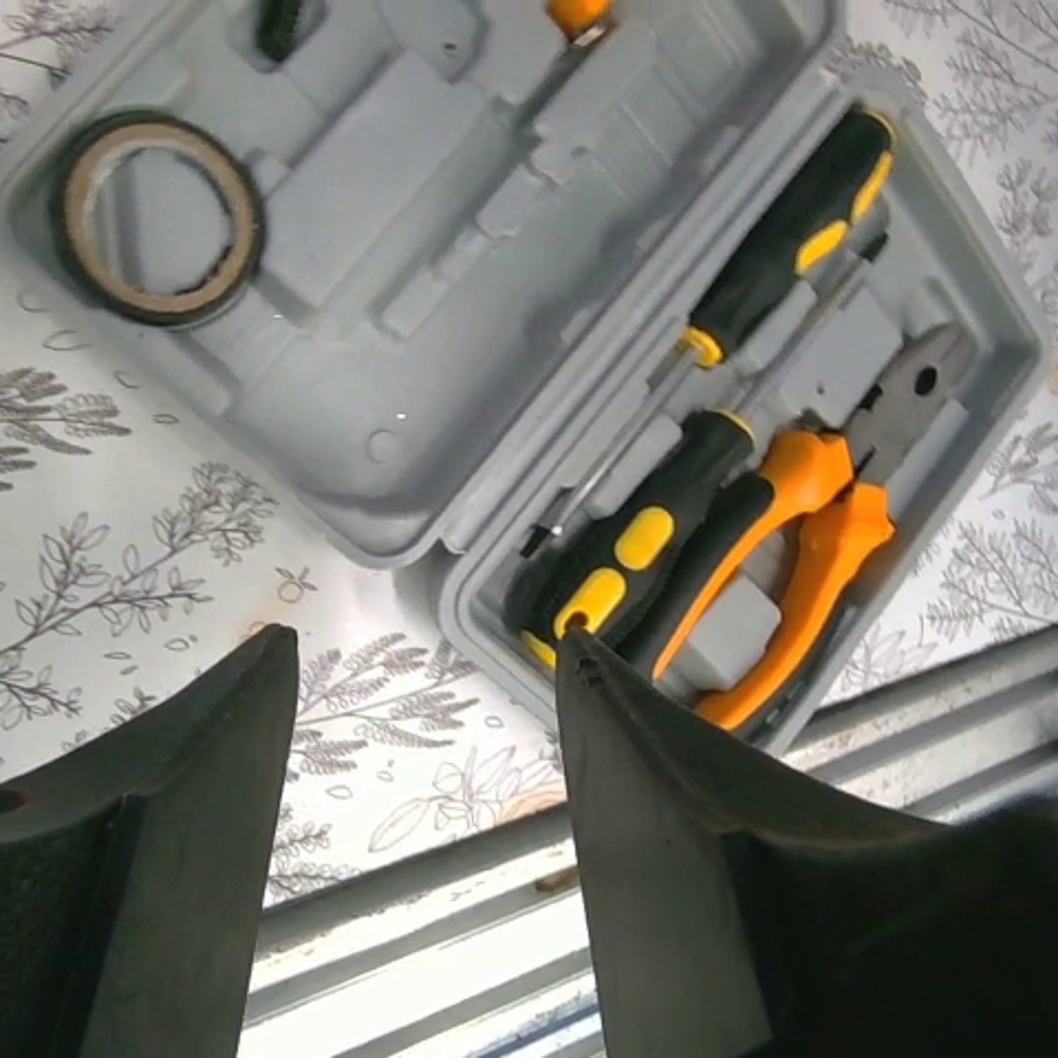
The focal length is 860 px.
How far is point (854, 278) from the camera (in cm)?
24.0
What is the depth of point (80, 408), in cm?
19.6
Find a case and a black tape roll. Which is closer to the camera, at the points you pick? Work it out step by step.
Case: pixel (494, 247), depth ≈ 21.7 cm
Black tape roll: pixel (109, 142), depth ≈ 18.1 cm
Compare the depths: 18.1 < 21.7
Closer: black tape roll
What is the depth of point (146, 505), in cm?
20.4
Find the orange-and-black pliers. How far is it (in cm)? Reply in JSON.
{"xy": [818, 474], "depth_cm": 24.2}
